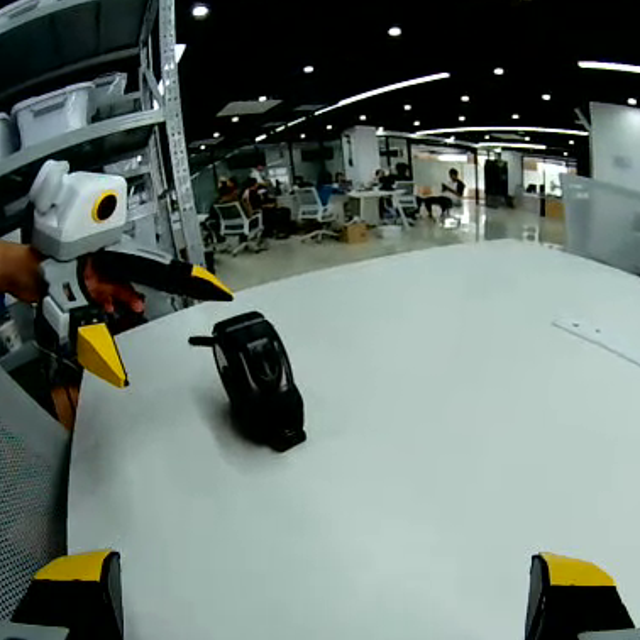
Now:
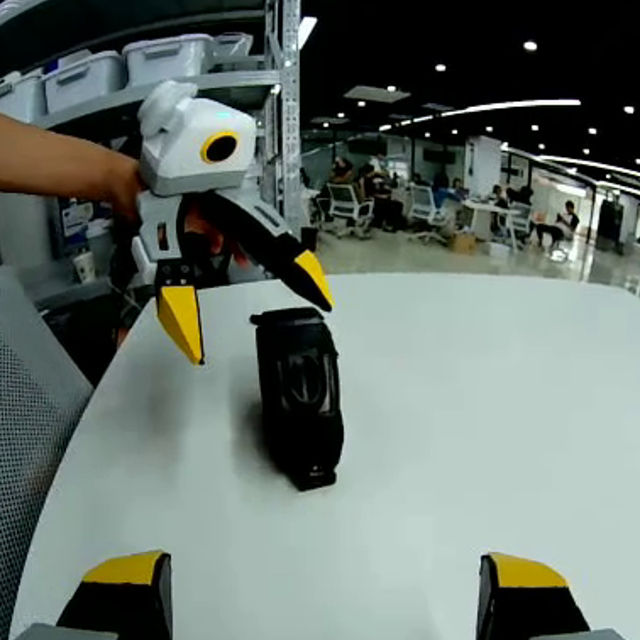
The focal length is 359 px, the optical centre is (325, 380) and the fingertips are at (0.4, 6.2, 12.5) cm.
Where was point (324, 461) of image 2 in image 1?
[292, 424]
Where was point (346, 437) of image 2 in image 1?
[304, 403]
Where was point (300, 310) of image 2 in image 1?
[244, 315]
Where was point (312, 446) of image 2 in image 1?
[279, 416]
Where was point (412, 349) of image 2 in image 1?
[334, 332]
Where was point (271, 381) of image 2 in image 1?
[235, 372]
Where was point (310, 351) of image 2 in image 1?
[262, 340]
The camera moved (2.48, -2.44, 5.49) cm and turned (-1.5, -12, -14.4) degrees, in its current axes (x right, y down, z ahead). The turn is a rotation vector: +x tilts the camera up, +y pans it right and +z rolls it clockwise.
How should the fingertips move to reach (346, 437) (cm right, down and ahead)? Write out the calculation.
In image 1: (304, 403)
Lens distortion: small
Without the rotation = (304, 403) rotated by (1.5, 12, 14.4) degrees = (375, 397)
Shift in y = 397 - 437 = -40 px
Pixels from centre = 397 - 380 = 17 px
Depth = (focal length * move down - pixels from centre * move ahead) / shift = (359 * (-2.44) - 17 * 5.49) / (-40) = (-875.96 - 93.33) / (-40) = -969.29 / (-40) = 24.2 cm
Right of the camera = (x - centre x) * depth / focal length = (346 - 325) * 24.2 / 359 = 1.4 cm
Down from the camera = (y - centre y) * depth / focal length = (437 - 380) * 24.2 / 359 = 3.8 cm
Offset = (right, down, depth) - fingertips = (1.4, 3.8, 24.2) - (0.4, 6.2, 12.5) = (1.0, -2.4, 11.7) cm
Would closing now pinch that exact spot? no
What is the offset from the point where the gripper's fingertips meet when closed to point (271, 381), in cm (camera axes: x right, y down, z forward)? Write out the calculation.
In image 1: (235, 372)
Lens distortion: small
Without the rotation = (235, 372) rotated by (1.5, 12, 14.4) degrees = (317, 351)
Shift in x = 317 - 271 = 46 px
Pixels from centre = 317 - 325 = -8 px
Depth = (focal length * move right - pixels from centre * move ahead) / shift = (359 * 2.48 - (-8) * 5.49) / 46 = (890.32 - (-43.92)) / 46 = 934.24 / 46 = 20.3 cm
Right of the camera = (x - centre x) * depth / focal length = (271 - 325) * 20.3 / 359 = -3.1 cm
Down from the camera = (y - centre y) * depth / focal length = (381 - 380) * 20.3 / 359 = 0.1 cm
Offset = (right, down, depth) - fingertips = (-3.1, 0.1, 20.3) - (0.4, 6.2, 12.5) = (-3.5, -6.1, 7.8) cm
Would closing now pinch that exact spot? no
